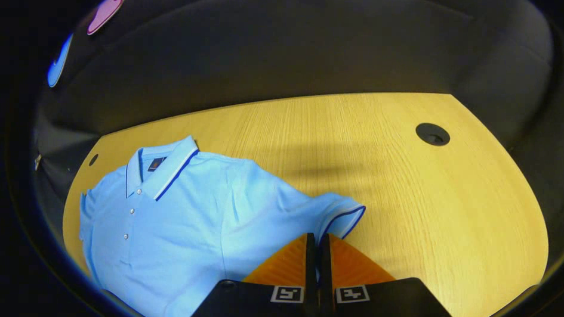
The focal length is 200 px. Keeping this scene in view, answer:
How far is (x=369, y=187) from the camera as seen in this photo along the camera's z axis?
0.182 m

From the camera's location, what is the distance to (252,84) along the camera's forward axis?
309 millimetres

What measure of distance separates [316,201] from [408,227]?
95 mm

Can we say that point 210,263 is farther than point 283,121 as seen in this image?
No

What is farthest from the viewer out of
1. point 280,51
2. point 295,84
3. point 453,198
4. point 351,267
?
point 295,84

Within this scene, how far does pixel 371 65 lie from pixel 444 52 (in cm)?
14.6

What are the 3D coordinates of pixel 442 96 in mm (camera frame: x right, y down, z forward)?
(319, -145, 267)

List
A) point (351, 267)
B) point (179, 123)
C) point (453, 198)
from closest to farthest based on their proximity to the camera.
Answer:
point (351, 267), point (453, 198), point (179, 123)

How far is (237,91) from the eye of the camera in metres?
0.323

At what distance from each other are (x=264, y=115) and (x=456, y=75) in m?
0.387

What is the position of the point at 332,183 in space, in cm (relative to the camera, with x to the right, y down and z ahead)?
(5.3, 3.0, 19.7)

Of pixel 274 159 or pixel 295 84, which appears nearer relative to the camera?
pixel 274 159

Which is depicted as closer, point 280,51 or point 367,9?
point 367,9

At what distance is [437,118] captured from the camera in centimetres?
23.0

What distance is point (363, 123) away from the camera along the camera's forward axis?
25.5 centimetres

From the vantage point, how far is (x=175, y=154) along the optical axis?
27.6cm

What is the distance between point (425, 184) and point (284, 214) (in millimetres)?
157

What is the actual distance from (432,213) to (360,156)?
0.113m

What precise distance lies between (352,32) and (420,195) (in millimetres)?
258

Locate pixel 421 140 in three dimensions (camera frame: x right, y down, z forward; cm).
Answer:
(18.7, -2.7, 20.9)

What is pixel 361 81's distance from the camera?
284mm

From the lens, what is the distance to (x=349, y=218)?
0.149m

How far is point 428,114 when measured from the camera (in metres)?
0.242
